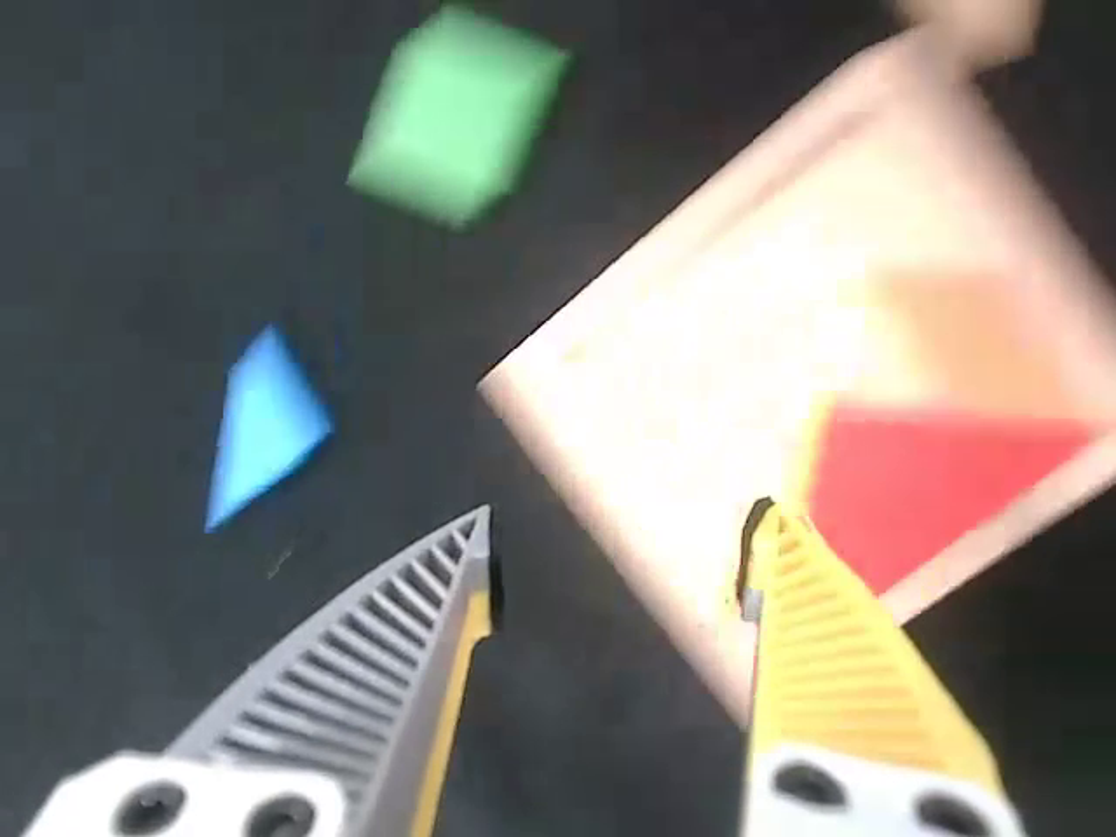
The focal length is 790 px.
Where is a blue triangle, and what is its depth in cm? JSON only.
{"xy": [265, 424], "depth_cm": 21.7}
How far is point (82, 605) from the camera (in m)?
0.24
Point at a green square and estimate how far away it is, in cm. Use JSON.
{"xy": [457, 114], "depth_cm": 20.2}
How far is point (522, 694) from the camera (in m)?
0.23
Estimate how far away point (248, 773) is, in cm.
7.3
